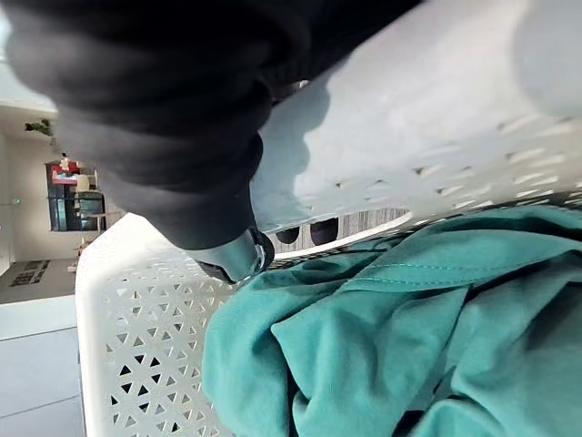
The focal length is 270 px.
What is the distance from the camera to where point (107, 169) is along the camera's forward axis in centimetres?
5.2

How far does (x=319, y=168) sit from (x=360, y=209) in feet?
0.116

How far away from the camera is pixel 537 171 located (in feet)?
0.247

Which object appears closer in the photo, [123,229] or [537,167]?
[537,167]

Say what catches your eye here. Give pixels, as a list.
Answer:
- teal cloth (382, 338)

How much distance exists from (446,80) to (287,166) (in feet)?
0.118

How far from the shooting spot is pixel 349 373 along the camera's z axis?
9.6cm

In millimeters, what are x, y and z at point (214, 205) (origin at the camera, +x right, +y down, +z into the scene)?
(-15, -5, 63)

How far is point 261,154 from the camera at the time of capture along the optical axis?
0.062 metres

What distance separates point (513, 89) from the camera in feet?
0.146

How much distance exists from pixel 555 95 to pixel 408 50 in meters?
0.025

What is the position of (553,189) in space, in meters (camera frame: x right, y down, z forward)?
(0.095, -0.013, 0.094)

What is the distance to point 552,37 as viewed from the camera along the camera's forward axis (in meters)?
0.038

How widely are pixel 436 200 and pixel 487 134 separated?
0.137 feet

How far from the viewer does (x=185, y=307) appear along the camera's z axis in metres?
0.191

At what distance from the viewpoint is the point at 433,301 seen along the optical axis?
102 mm

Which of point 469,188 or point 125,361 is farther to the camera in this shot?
point 125,361
